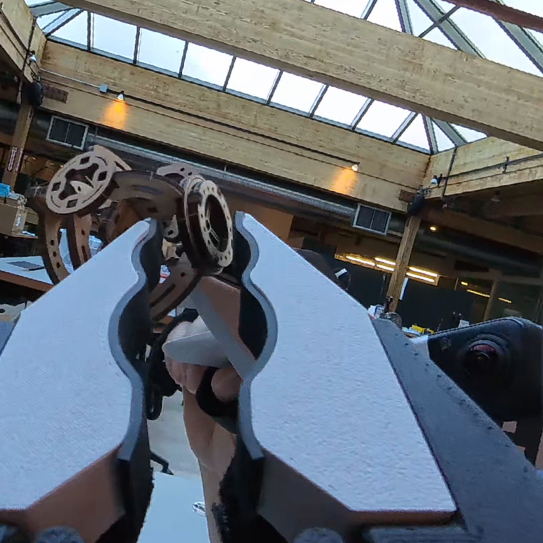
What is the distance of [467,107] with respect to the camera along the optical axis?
4.918 meters

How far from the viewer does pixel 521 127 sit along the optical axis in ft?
16.578

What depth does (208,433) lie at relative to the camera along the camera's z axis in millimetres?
256

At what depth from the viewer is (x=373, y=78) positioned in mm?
4690

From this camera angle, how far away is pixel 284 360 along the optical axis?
0.285ft

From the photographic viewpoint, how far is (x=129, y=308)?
0.097 meters
